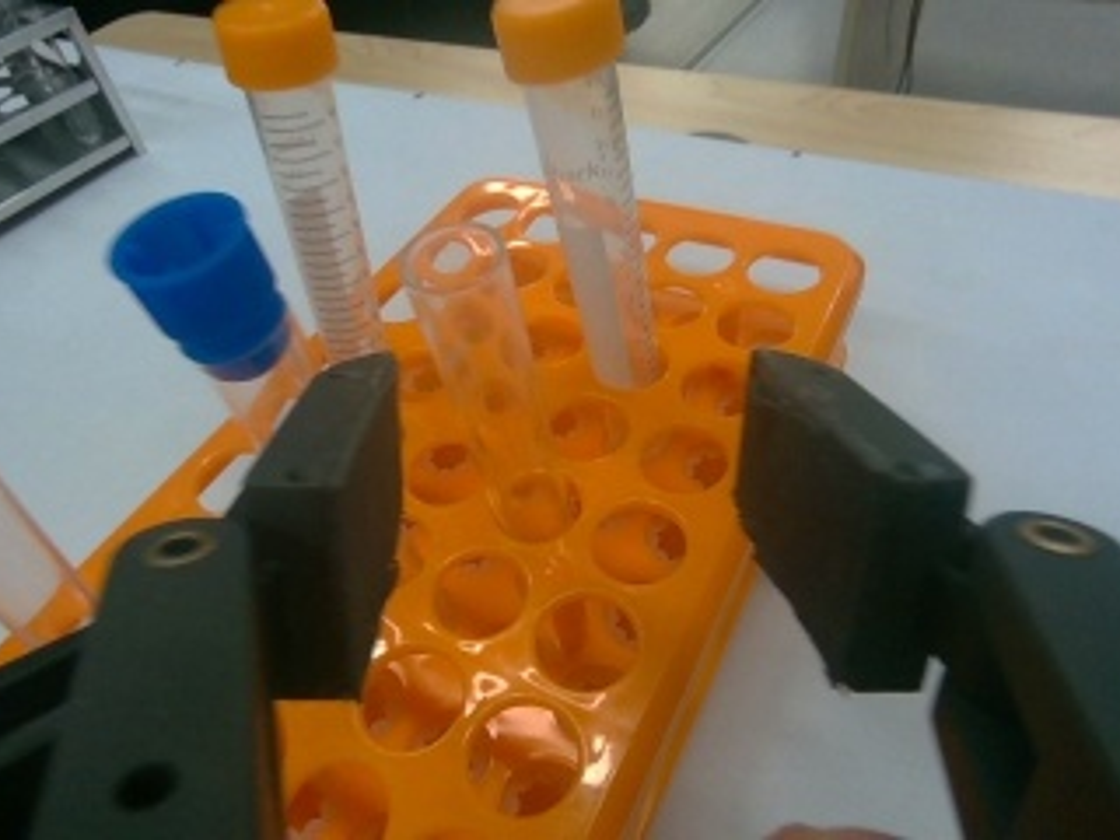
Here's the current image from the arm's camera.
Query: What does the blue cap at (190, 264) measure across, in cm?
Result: I'd estimate 1.4 cm.
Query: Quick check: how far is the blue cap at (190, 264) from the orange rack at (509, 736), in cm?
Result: That's roughly 8.8 cm.
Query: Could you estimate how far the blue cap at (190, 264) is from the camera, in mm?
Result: Roughly 91 mm.
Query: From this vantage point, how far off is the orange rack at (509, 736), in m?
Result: About 0.126 m from the camera.
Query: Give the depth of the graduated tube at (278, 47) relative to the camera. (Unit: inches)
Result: 5.3 in or so.
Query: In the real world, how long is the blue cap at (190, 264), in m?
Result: Roughly 0.023 m at its longest.
